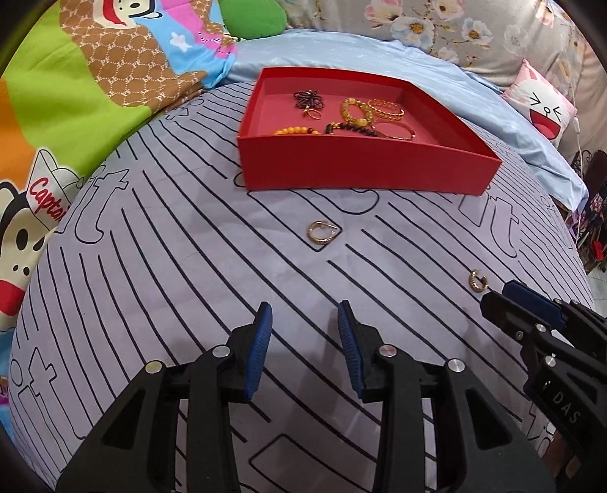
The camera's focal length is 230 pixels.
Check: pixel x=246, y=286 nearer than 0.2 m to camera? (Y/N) Y
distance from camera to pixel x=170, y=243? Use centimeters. 14.7 cm
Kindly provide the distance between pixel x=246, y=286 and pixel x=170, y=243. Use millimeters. 67 mm
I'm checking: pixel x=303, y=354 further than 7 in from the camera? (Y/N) N
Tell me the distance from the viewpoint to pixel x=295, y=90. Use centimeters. 30.0 cm
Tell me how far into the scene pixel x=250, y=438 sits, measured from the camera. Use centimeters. 8.6 cm
